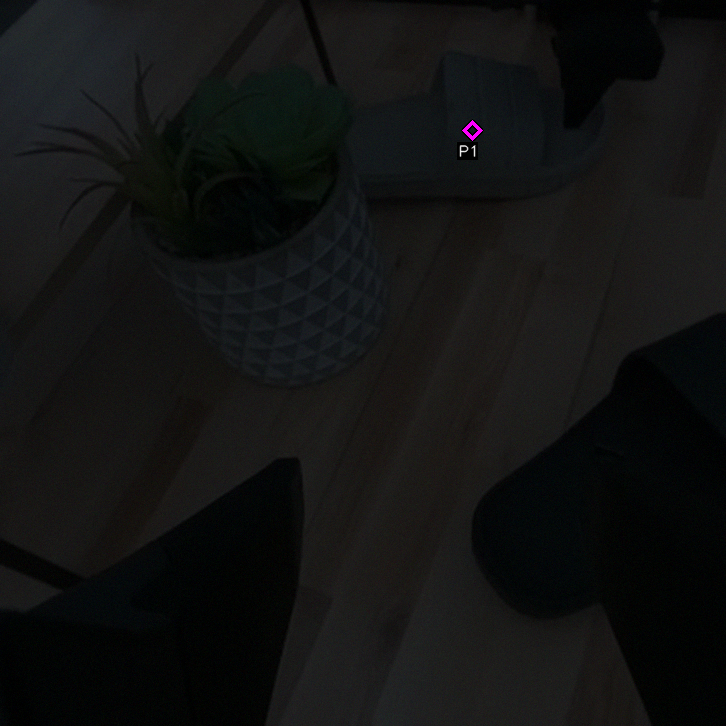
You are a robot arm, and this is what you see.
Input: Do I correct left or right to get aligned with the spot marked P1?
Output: right
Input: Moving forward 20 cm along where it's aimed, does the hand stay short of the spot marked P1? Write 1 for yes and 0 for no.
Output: 1
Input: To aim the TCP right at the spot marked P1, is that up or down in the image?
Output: up
